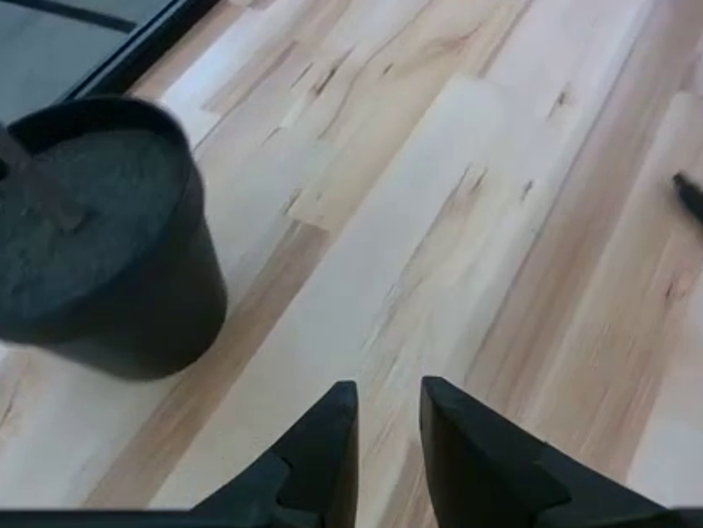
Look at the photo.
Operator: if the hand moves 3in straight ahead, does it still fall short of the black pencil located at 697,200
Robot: yes
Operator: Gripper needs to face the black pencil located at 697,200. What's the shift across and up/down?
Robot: 6.9in to the right, 0.5in up
